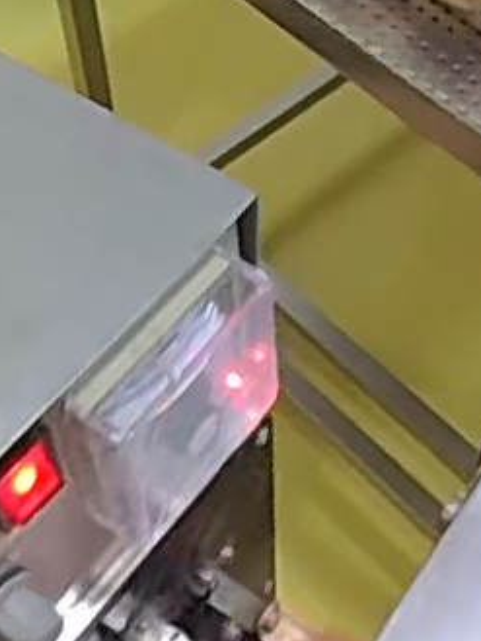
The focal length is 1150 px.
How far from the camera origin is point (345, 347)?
1.39 metres

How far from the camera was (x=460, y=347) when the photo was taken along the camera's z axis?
4.546ft

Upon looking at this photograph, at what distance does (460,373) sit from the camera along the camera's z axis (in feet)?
4.56

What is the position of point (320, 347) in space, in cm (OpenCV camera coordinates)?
(9.5, 3.1, 138.1)

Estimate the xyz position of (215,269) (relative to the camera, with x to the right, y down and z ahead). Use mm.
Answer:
(-8, -17, 390)

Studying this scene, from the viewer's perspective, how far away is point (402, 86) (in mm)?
722

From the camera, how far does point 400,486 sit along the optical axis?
51.94 inches

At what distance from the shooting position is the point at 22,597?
39.6 centimetres

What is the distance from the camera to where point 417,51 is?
0.72m

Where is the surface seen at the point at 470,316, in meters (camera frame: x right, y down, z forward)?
(0.271, -0.004, 1.355)

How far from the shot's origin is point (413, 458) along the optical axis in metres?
1.32

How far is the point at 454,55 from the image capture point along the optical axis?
71.5cm
